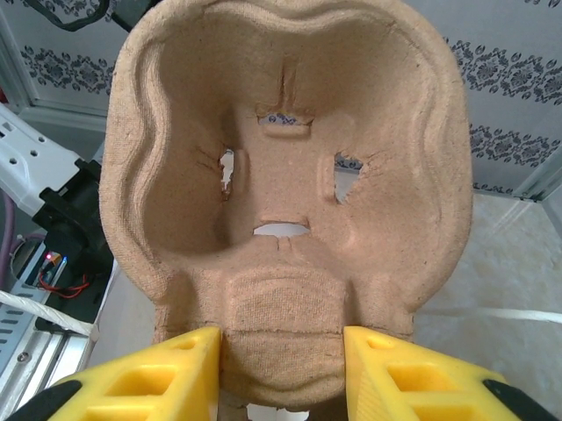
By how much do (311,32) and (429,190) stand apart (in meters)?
0.060

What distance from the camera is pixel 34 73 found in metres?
0.588

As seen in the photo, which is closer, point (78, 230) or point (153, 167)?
point (153, 167)

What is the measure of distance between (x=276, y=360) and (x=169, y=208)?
52mm

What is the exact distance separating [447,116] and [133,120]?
0.291 feet

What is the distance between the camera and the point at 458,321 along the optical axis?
0.479 meters

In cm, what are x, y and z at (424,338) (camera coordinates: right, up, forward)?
(19.0, -16.4, 45.5)

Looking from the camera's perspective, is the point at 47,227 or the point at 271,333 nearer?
the point at 271,333

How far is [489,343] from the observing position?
1.524ft

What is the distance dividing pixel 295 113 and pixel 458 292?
483 mm

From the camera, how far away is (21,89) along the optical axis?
602mm

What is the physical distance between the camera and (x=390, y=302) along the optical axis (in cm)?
9.6

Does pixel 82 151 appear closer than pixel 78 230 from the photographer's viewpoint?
No

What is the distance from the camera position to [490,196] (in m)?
0.668

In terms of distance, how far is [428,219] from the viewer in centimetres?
9.9

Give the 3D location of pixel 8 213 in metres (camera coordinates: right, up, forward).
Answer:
(-0.365, 0.001, 0.457)

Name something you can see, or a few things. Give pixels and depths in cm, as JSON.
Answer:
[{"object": "pulp carrier", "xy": [290, 158], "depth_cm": 13.7}]

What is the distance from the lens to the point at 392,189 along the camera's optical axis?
4.37 inches
